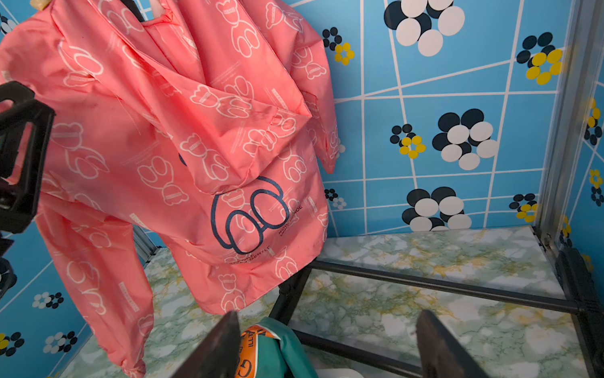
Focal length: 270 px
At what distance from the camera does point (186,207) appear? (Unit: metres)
about 0.382 m
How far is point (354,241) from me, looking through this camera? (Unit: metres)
about 0.720 m
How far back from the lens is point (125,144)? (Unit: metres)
about 0.327 m
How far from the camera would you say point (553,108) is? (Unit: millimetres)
about 453 mm
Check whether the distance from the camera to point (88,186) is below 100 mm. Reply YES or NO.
NO
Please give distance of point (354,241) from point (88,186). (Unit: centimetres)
about 56.9 cm
